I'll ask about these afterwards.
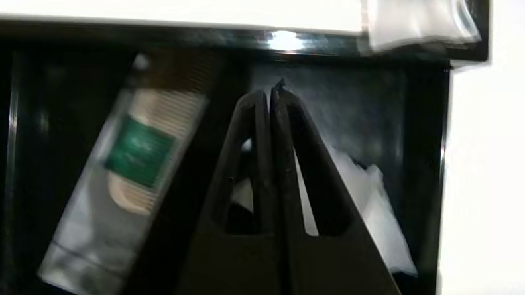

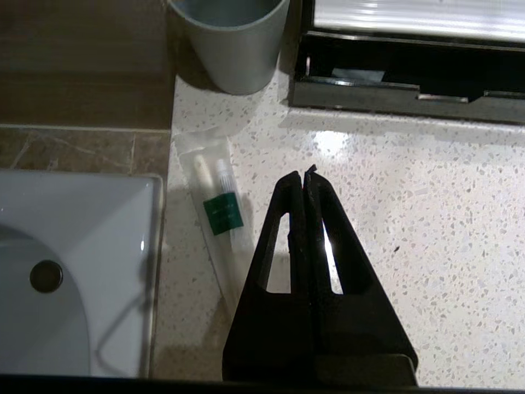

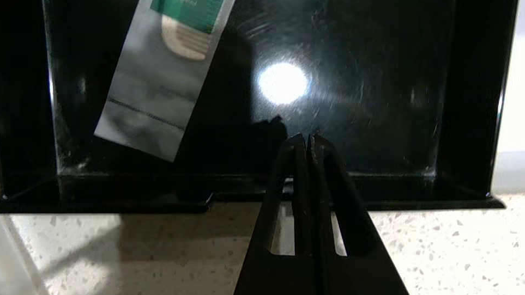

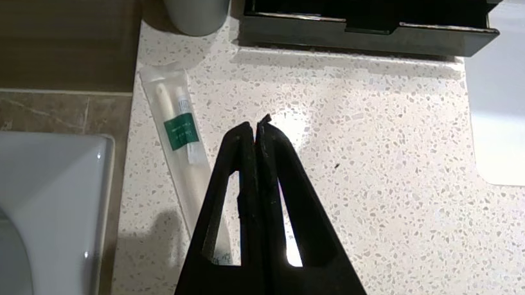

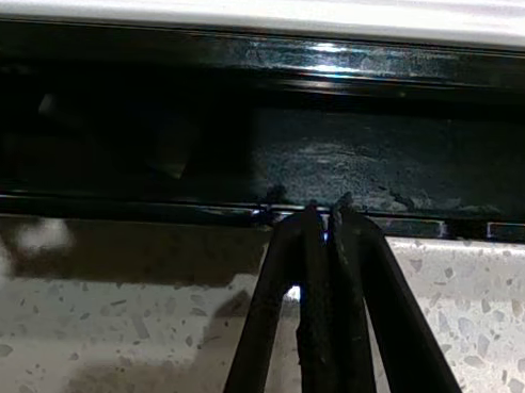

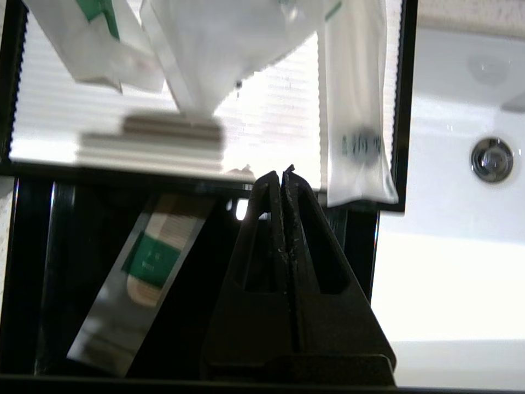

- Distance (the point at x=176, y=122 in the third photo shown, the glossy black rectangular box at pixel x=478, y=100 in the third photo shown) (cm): 14.2
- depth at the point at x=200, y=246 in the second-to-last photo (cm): 19.3
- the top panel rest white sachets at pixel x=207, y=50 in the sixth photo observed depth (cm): 16.7
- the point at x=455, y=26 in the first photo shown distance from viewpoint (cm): 16.0
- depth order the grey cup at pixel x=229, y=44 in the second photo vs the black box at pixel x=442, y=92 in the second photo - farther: black box
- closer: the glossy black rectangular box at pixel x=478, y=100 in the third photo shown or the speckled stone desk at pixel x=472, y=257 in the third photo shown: glossy black rectangular box
